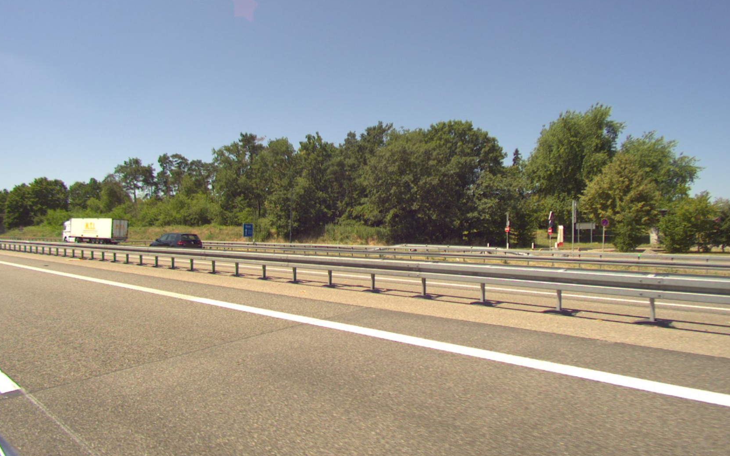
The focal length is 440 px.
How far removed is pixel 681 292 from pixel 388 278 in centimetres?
775

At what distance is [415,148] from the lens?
167 feet

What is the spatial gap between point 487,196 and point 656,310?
148 feet

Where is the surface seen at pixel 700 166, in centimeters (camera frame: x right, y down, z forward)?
(4694, -840, 6388)

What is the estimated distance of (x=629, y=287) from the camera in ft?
22.0

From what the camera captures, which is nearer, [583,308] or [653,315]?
[653,315]

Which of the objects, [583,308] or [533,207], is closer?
[583,308]

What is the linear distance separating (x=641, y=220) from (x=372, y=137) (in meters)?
41.8

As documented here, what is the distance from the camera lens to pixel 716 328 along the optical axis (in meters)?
6.37

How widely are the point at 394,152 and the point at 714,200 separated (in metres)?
29.2

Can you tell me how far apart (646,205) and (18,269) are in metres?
43.9

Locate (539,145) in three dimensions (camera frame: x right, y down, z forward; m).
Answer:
(26.62, -12.20, 68.40)

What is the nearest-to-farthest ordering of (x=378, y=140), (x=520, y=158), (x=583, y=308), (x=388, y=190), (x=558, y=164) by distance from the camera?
(x=583, y=308) → (x=388, y=190) → (x=558, y=164) → (x=378, y=140) → (x=520, y=158)

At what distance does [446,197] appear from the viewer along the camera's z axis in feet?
183

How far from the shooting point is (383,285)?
11.3 meters

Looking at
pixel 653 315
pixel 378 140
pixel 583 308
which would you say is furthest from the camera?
pixel 378 140

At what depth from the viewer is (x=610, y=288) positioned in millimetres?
6834

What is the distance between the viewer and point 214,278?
12107 mm

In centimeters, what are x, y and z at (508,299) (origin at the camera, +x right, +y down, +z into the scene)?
(290, 141, 903)

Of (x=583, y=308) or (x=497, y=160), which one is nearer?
(x=583, y=308)

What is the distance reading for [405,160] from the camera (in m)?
51.3

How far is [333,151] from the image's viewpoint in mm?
70879

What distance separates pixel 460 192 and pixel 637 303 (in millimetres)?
47755
